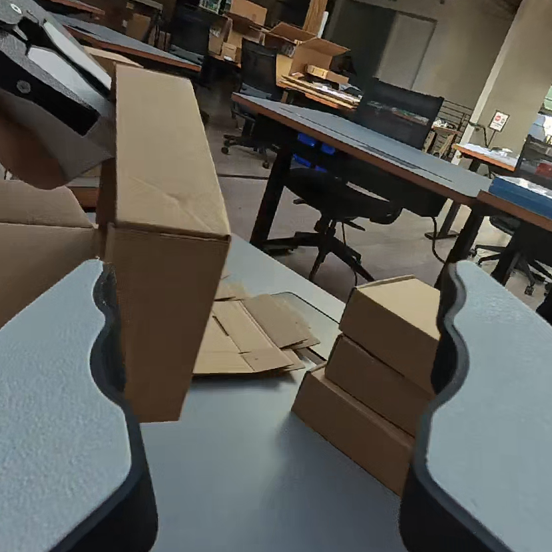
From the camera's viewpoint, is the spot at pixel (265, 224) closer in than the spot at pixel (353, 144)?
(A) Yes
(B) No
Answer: (B) No
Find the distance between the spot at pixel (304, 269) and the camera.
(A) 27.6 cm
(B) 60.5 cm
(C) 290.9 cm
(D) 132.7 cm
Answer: (C) 290.9 cm
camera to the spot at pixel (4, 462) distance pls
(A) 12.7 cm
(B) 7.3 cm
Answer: (B) 7.3 cm
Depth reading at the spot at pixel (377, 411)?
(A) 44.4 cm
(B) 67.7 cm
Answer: (A) 44.4 cm
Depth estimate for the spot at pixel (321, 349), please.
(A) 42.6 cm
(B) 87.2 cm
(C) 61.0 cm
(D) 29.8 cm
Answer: (C) 61.0 cm
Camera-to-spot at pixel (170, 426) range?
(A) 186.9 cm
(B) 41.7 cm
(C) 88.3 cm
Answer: (B) 41.7 cm
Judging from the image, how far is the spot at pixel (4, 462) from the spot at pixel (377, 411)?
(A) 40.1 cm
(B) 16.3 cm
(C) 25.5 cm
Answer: (A) 40.1 cm
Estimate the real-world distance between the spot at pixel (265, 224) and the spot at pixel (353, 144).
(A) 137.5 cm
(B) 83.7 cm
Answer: (B) 83.7 cm
